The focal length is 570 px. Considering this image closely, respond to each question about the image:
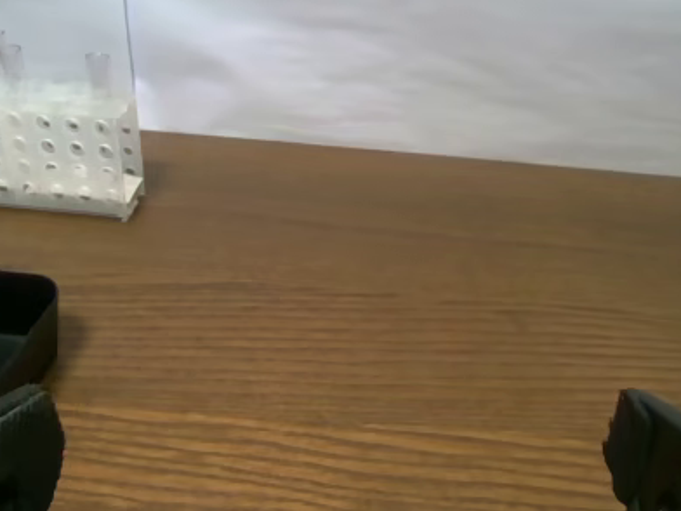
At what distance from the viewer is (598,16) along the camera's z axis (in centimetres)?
54.5

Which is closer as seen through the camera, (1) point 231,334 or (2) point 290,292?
(1) point 231,334

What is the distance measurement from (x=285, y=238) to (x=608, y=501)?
0.935 feet

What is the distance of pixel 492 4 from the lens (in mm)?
541

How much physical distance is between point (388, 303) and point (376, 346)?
1.81 inches

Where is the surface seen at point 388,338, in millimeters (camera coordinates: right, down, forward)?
(31, 53, 369)

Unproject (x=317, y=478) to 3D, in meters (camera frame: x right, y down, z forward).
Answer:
(-0.012, 0.109, 0.278)

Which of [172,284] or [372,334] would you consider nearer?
[372,334]

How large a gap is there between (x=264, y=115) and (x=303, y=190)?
0.414ft

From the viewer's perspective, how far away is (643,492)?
0.272 feet

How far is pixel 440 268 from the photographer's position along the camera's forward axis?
443 mm

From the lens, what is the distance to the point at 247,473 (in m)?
0.277

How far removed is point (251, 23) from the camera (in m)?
0.553

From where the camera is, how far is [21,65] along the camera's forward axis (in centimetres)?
56.8

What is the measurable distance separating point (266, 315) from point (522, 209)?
0.285 metres

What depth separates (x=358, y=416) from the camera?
1.028ft

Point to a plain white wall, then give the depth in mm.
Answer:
(509, 35), 557 mm

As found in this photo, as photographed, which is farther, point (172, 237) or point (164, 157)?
point (164, 157)
